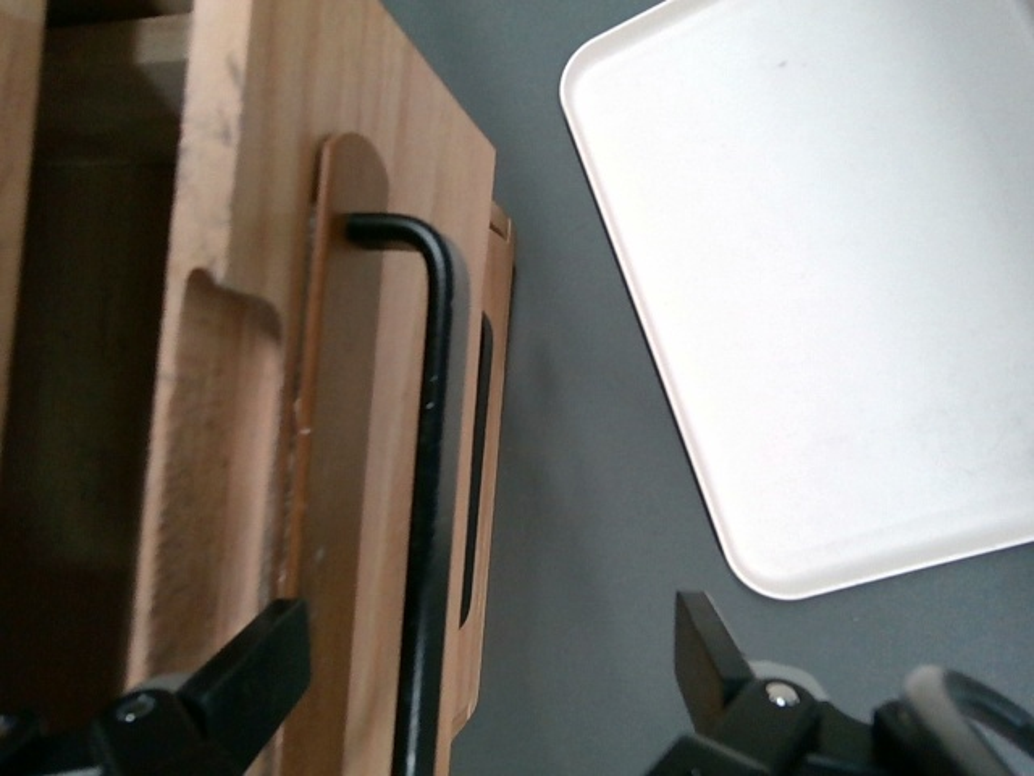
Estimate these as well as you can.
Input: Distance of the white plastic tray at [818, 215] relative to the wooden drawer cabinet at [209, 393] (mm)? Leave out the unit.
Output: 373
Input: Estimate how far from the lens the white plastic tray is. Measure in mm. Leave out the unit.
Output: 387
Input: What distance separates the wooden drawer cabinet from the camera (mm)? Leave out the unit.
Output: 137
